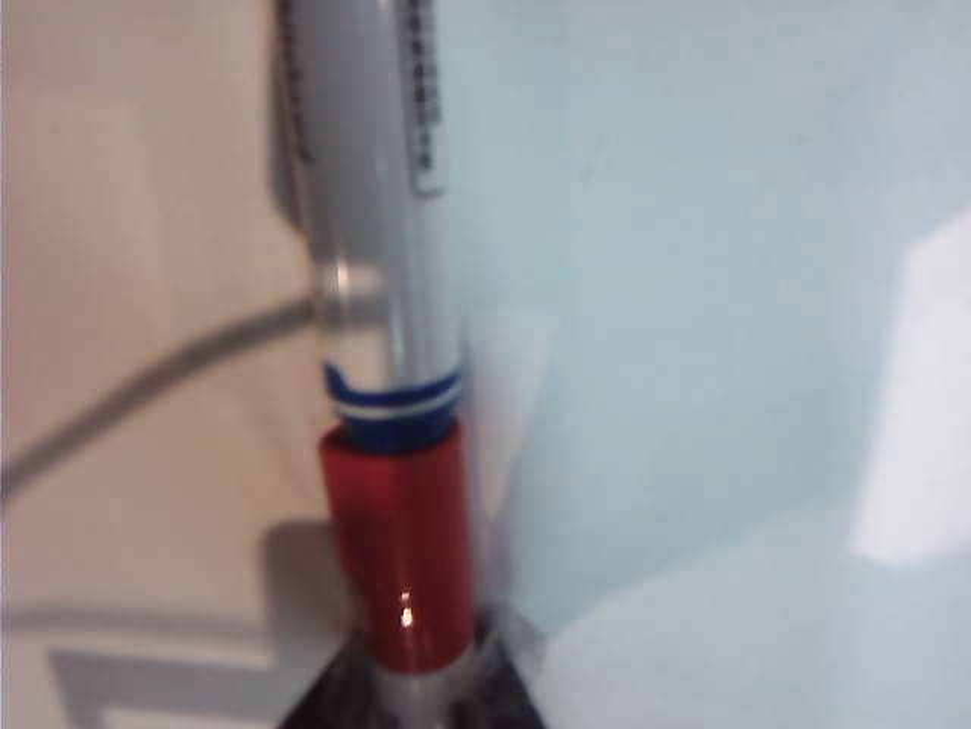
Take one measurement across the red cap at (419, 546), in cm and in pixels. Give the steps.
Physical size ≈ 1.5 cm
Opposite edges: (340, 553), (467, 543)
Size in the image = sqrt((467 - 340)^2 + (553 - 543)^2) = 127 px
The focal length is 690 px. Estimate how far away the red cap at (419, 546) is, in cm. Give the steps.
Distance = focal length * physical size / size in the image = 690 * 1.5 / 127 = 8.1 cm
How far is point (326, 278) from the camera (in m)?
0.071
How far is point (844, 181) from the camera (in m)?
0.072
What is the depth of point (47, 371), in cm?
9.1
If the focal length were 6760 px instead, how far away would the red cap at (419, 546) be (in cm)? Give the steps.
Distance = focal length * physical size / size in the image = 6760 * 1.5 / 127 = 79.8 cm
